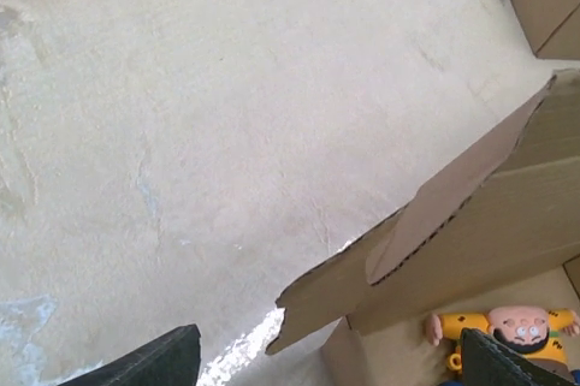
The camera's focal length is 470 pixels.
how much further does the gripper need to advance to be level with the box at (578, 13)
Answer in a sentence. In the pointing direction, the distance still to close between the jaws and the box at (578, 13) is 28.2 cm.
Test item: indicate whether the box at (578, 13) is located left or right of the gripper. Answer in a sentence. The box at (578, 13) lies to the gripper's right.
